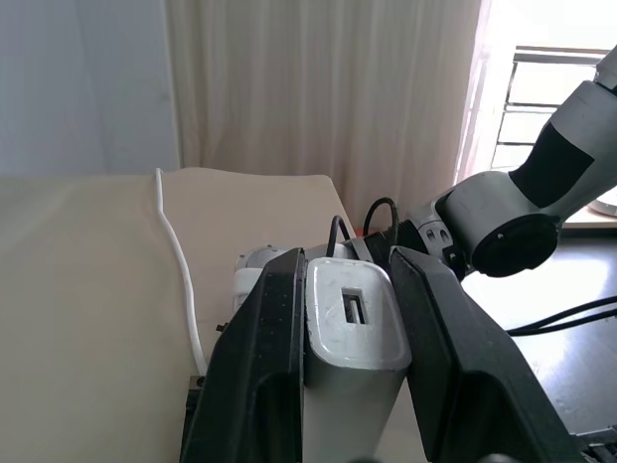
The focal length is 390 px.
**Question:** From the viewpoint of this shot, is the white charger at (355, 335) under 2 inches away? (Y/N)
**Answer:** N.

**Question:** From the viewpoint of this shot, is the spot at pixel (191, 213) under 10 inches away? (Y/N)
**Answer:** N.

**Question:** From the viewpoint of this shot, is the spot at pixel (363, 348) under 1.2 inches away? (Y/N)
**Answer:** N.

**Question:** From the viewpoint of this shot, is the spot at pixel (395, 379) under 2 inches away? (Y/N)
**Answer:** N.

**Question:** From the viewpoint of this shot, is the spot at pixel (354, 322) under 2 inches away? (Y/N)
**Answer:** N.

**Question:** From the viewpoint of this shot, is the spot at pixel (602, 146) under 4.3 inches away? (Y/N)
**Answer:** N.

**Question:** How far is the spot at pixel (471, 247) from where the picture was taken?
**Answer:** 10.9 inches.

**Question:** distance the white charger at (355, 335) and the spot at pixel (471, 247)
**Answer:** 8.9 inches.

